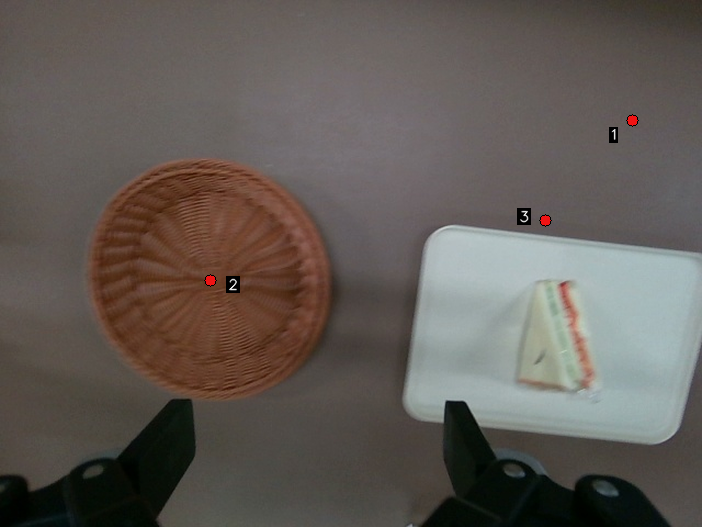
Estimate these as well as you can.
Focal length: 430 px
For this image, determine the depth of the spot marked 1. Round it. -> 52 cm.
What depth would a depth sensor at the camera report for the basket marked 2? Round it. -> 55 cm.
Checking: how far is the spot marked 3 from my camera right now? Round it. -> 54 cm.
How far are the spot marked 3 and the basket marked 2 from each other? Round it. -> 44 cm.
